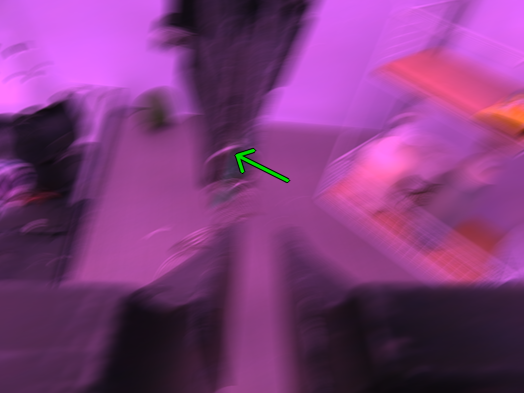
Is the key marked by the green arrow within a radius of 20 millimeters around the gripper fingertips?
no

